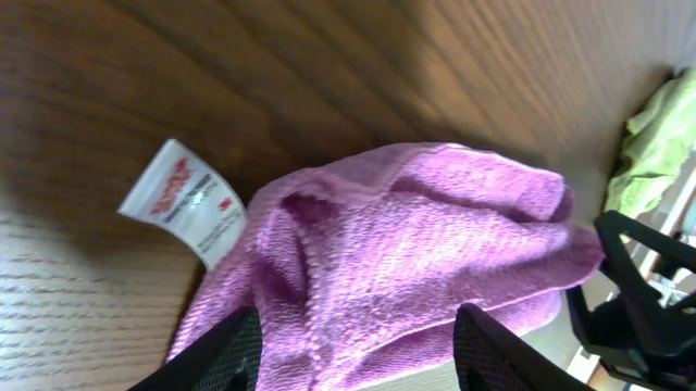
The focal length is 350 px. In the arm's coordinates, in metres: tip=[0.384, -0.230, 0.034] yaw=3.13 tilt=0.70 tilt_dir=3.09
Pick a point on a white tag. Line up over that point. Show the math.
White tag: pixel (182, 199)
Going straight down, the gripper lands at: (282, 260)
Error right in the image ≈ -0.023 m
Error up in the image ≈ 0.027 m
Image right, in the arm's axes = (cos(yaw), sin(yaw)) = (cos(3.13), sin(3.13)) = (-1.000, 0.012)
Image up, in the arm's axes = (-sin(yaw), cos(yaw)) = (-0.012, -1.000)
Move = error right × image right + error up × image up = -0.023 × (-1.000, 0.012) + 0.027 × (-0.012, -1.000) = (0.023, -0.027) m
Target = tip + move = (0.384, -0.230) + (0.023, -0.027) = (0.407, -0.257) m
Length of the move = √(0.023² + (-0.027)²) = 0.035 m
Lined up already (within 0.02 m)? 0.035 ≥ 0.02, so no
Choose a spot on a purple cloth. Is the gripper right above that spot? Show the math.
Purple cloth: pixel (402, 232)
Going straight down, the gripper lands at: (282, 260)
Error right in the image ≈ 0.050 m
Error up in the image ≈ -0.005 m, after correcting for the viewing angle (in raw pixels, the point is above the landing spot)
Image right, in the arm's axes = (cos(yaw), sin(yaw)) = (cos(3.13), sin(3.13)) = (-1.000, 0.012)
Image up, in the arm's axes = (-sin(yaw), cos(yaw)) = (-0.012, -1.000)
Move = error right × image right + error up × image up = 0.050 × (-1.000, 0.012) + (-0.005) × (-0.012, -1.000) = (-0.050, 0.006) m
Target = tip + move = (0.384, -0.230) + (-0.050, 0.006) = (0.334, -0.224) m
Length of the move = √((-0.050)² + 0.006²) = 0.050 m
Lined up (within 0.02 m)? 0.050 ≥ 0.02, so no
